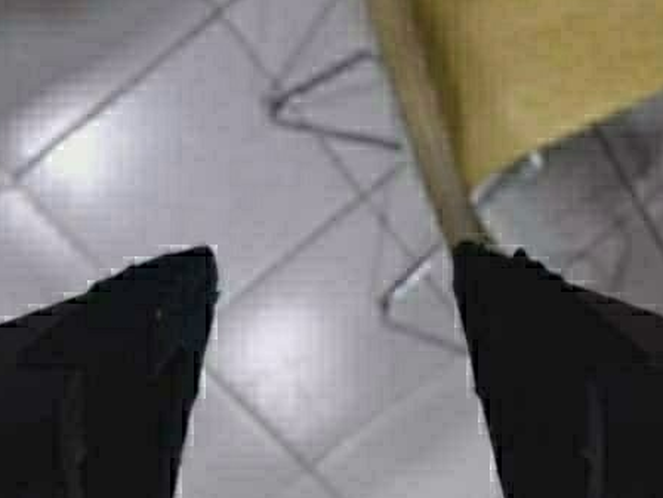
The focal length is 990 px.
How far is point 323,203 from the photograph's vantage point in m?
1.113

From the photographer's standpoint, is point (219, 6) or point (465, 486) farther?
point (465, 486)

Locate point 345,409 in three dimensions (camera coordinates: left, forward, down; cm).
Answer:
(-1.8, 125.4, 20.5)

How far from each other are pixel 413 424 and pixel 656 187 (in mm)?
436

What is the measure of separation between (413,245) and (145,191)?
324 mm

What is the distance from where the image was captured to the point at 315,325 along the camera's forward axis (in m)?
1.184

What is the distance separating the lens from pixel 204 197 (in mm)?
1072

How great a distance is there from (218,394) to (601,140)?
1.824 ft

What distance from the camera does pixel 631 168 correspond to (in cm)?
120.6

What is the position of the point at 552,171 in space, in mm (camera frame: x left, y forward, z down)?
(-266, 1179, -94)

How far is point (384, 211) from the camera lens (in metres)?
1.139

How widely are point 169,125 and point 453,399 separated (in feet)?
1.756

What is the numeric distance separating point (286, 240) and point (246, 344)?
0.142 meters

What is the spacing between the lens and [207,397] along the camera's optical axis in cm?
119.8

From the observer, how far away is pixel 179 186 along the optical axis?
1.058 metres

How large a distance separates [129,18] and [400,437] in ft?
2.126

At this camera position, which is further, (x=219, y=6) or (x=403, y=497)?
(x=403, y=497)

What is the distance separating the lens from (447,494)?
1.367 metres

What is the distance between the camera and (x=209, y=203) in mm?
1077

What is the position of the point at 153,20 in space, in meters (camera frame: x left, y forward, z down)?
(0.176, 0.972, -0.226)
